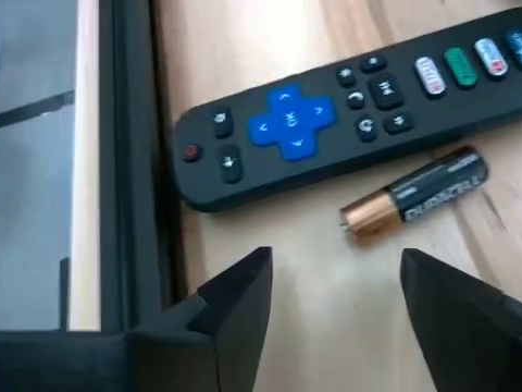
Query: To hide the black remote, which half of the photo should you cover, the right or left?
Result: Right.
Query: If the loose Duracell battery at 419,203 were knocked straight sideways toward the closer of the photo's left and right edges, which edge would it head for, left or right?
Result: Right.
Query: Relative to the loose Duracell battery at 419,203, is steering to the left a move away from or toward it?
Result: Away from.
